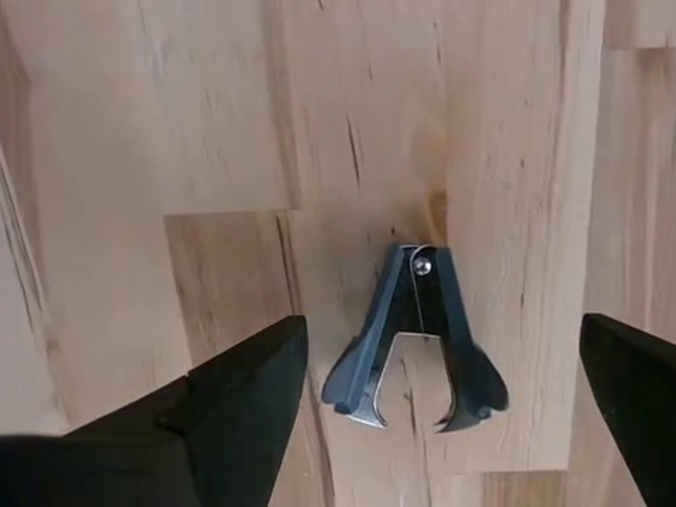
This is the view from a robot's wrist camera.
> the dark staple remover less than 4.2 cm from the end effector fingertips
Yes.
